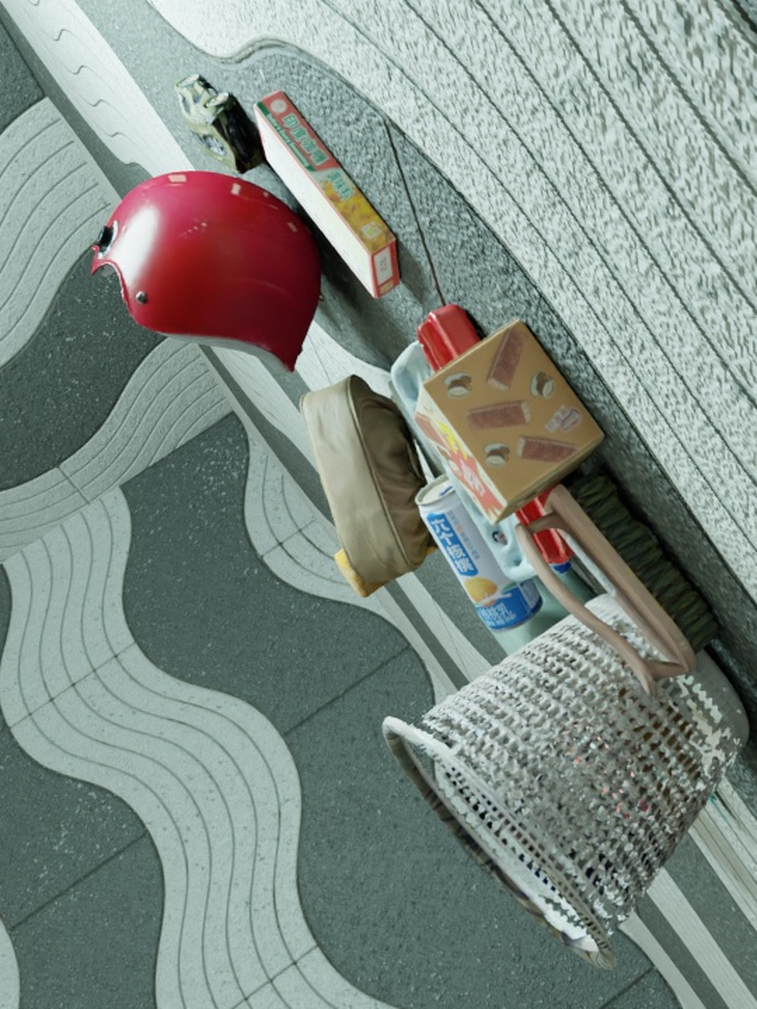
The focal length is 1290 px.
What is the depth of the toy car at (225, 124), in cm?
119.4
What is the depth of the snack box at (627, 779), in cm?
129.1
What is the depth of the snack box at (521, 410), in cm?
83.1
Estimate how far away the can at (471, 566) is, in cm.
107.3
